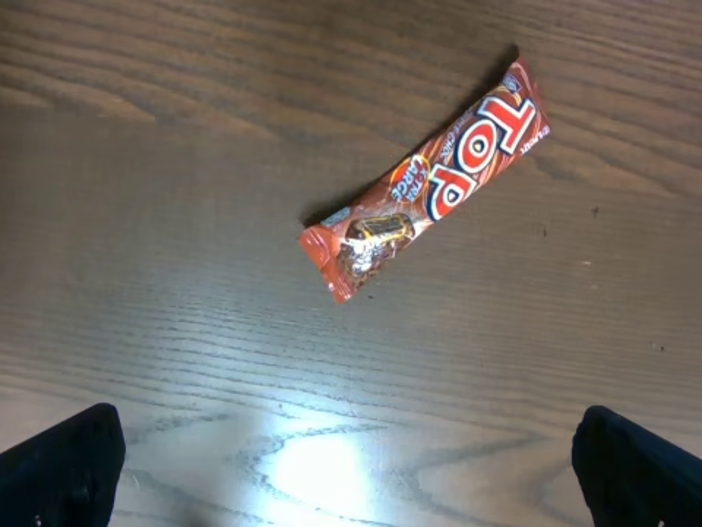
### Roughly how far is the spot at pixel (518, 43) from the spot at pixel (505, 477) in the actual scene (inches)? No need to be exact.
12 inches

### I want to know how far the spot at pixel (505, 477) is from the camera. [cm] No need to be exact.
34 centimetres

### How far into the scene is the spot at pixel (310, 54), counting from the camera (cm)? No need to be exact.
29 centimetres

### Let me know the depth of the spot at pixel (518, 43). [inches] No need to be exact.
12 inches

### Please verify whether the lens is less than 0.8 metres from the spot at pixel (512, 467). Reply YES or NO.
YES

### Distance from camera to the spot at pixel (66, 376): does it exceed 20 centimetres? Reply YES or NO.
YES

